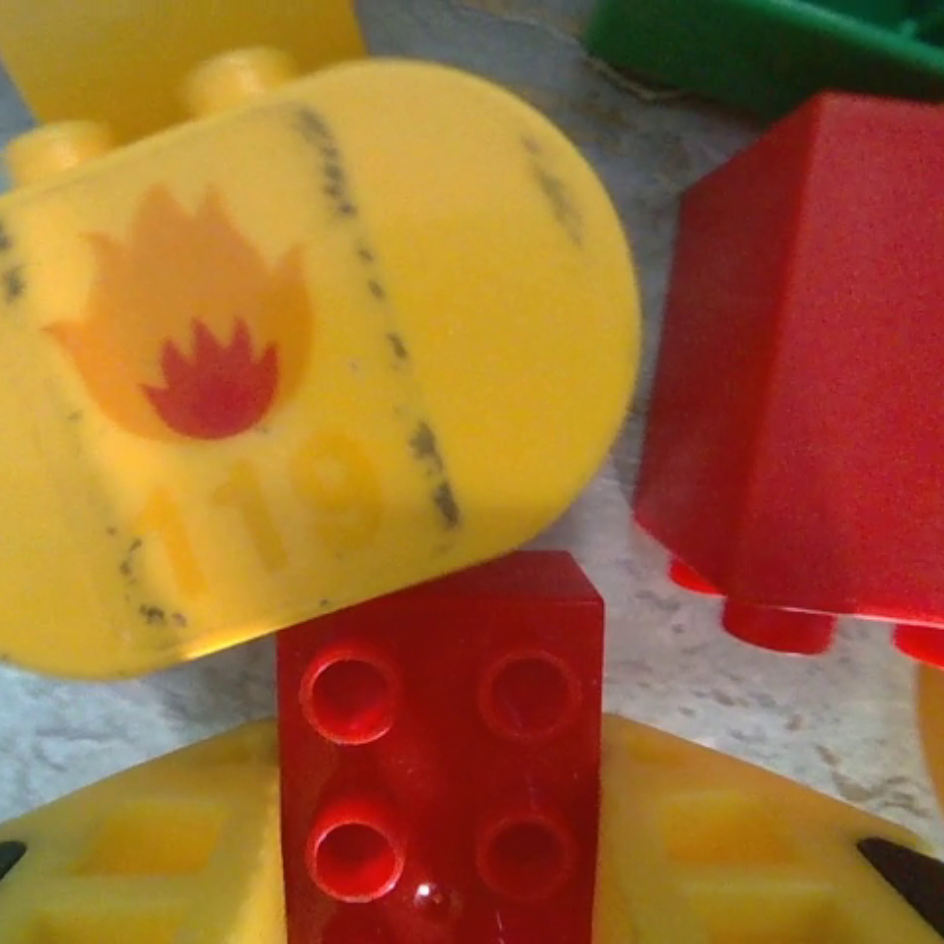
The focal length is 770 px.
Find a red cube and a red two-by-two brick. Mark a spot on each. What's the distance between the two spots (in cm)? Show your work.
Red cube: at (842, 461), depth ≈ 5.8 cm
Red two-by-two brick: at (441, 703), depth ≈ 7.4 cm
Difference across the image ≈ 3.8 cm
Depth difference = 7.4 - 5.8 = 1.6 cm
Total distance = sqrt(difference across the image^2 + depth difference^2) = sqrt(3.8^2 + 1.6^2) = 4.1 cm
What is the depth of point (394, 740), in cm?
7.4
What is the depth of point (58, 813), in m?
0.07
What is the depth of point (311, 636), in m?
0.07
